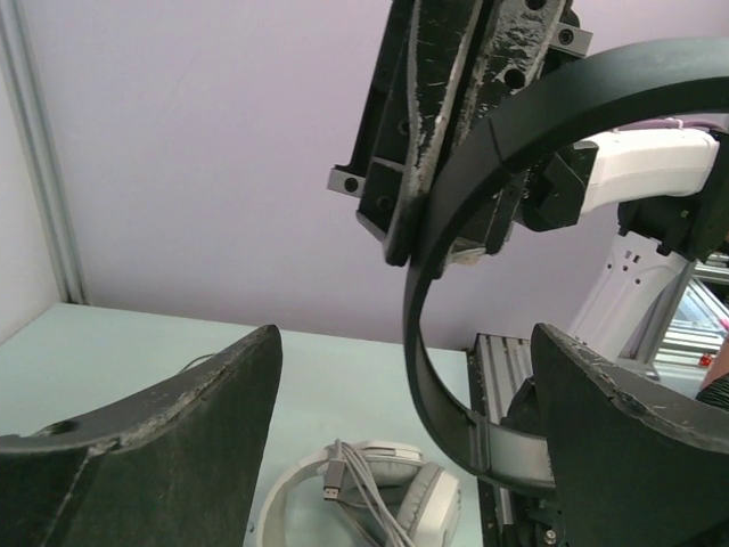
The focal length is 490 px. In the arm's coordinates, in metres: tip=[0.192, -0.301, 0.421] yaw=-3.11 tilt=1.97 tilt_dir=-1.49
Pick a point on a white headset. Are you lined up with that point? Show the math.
White headset: at (379, 475)
Where the gripper would land if it went straight down: (406, 332)
Gap right in the image ~ 0.000 m
Gap up in the image ~ 0.225 m (measured parallel to the ground, though from here the point appears below the landing spot)
Image right, in the arm's axes = (cos(yaw), sin(yaw)) = (cos(-3.11), sin(-3.11)) = (-1.000, -0.032)
Image up, in the arm's axes = (-sin(yaw), cos(yaw)) = (0.032, -1.000)
Move = gap right * image right + gap up * image up = 0.000 * (-1.000, -0.032) + 0.225 * (0.032, -1.000) = (0.007, -0.225) m
Target = tip + move = (0.192, -0.301) + (0.007, -0.225) = (0.199, -0.526) m
Length of the move = sqrt(0.007**2 + (-0.225)**2) = 0.225 m
Lined up (within 0.02 m)? 0.225 >= 0.02, so no
